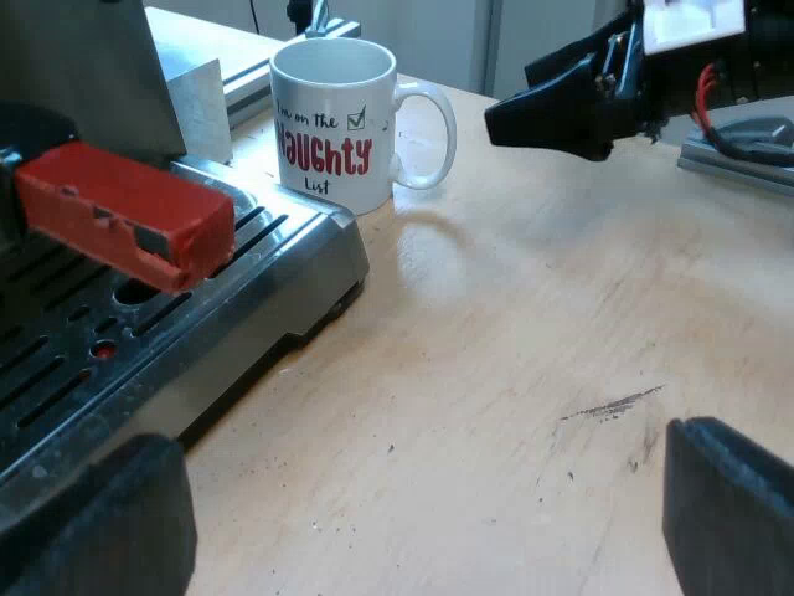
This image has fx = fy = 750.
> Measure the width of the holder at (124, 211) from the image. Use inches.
0.9 in
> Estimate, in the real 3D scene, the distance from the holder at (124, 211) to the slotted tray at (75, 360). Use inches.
7.4 in
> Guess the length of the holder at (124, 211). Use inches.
2.0 in
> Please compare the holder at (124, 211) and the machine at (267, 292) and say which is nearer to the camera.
the holder
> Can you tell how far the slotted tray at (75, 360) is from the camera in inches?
12.7 in
